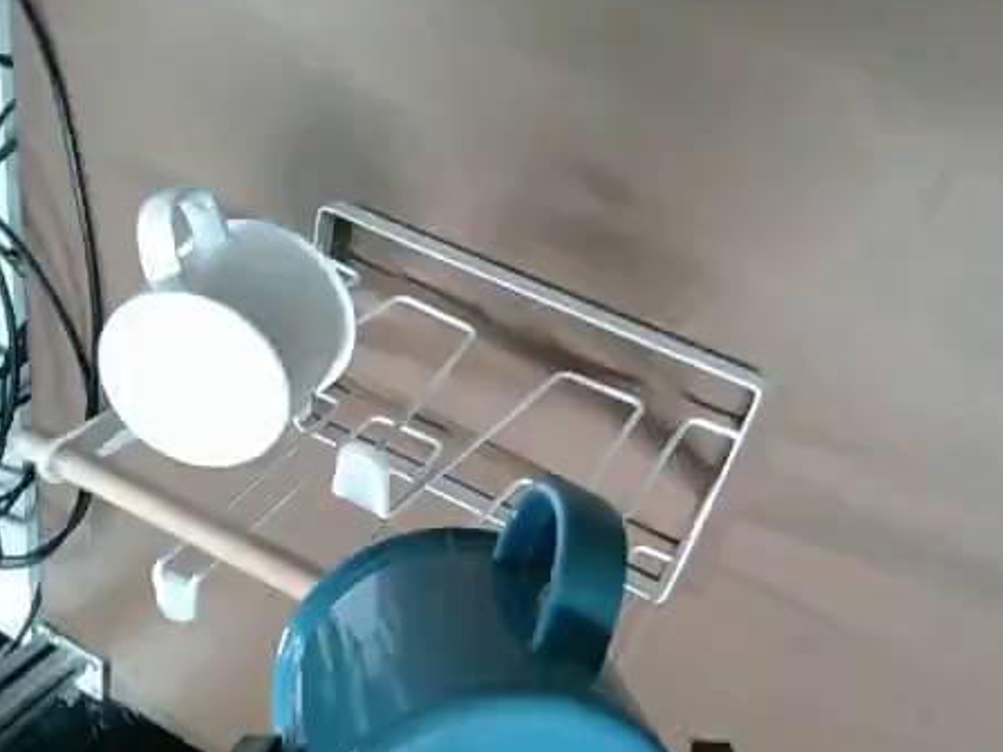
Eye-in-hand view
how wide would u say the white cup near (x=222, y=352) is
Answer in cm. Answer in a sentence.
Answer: The physical width of the white cup near (x=222, y=352) comes out to 7 cm.
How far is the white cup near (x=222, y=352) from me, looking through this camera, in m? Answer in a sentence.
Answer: From the viewpoint of this photo, the white cup near (x=222, y=352) is 0.28 m away.
